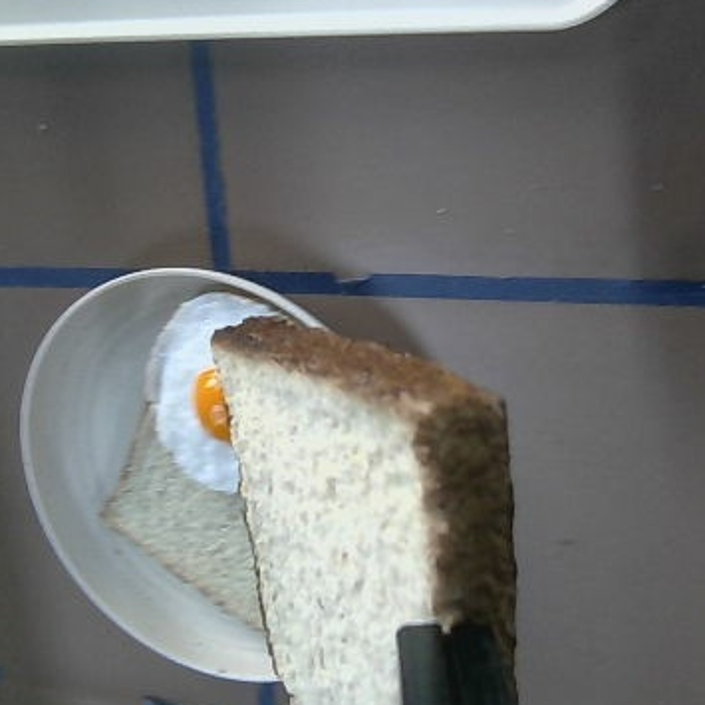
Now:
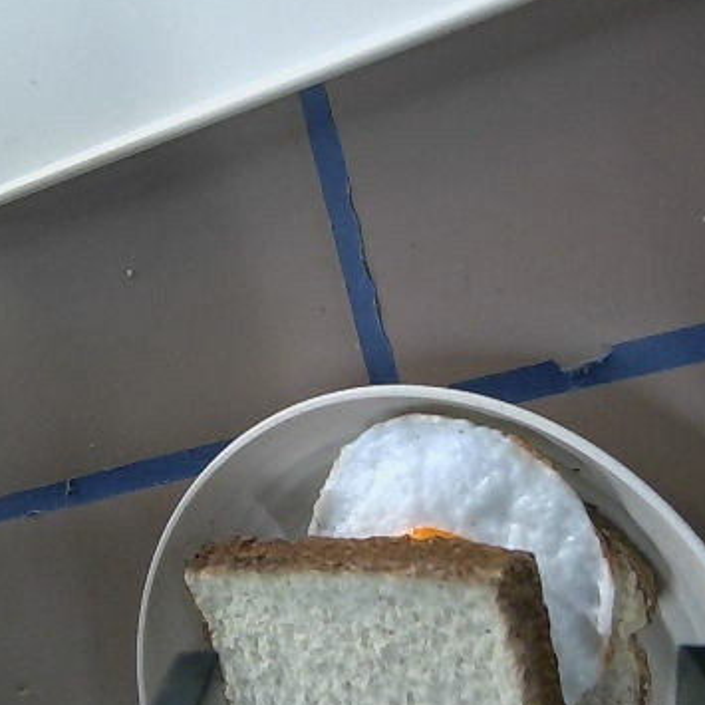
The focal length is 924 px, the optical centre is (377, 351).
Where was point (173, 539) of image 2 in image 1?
[61, 332]
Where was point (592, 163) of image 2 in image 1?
[378, 153]
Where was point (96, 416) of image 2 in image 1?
[5, 226]
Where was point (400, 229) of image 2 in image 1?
[246, 157]
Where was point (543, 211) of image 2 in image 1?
[341, 175]
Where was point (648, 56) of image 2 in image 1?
[425, 93]
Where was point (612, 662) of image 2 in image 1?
hidden
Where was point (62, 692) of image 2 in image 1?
out of view
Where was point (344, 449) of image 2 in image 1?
[183, 304]
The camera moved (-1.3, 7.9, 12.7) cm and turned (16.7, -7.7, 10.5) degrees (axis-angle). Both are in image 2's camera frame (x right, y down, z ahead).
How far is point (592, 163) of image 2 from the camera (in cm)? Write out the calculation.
Same point in image 1: (378, 153)
Lens distortion: small
With the camera's turn undone = (378, 153) rotated by (-16.7, 7.7, -10.5) degrees = (491, 416)
Parallax in y = 416 - 163 = 253 px
Pixels from centre = 416 - 351 = 65 px
Depth = (focal length × move down - pixels from centre × move ahead) / parallax = (924 × 7.9 - 65 × 12.7) / 253 = (7299.6 - 825.5) / 253 = 6474.1 / 253 = 25.6 cm
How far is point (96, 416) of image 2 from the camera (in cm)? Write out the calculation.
Same point in image 1: (5, 226)
Lens distortion: small
With the camera's turn undone = (5, 226) rotated by (-16.7, 7.7, -10.5) degrees = (148, 553)
Parallax in y = 553 - 416 = 137 px
Pixels from centre = 553 - 351 = 202 px
Depth = (focal length × move down - pixels from centre × move ahead) / parallax = (924 × 7.9 - 202 × 12.7) / 137 = (7299.6 - 2565.4) / 137 = 4734.2 / 137 = 34.6 cm
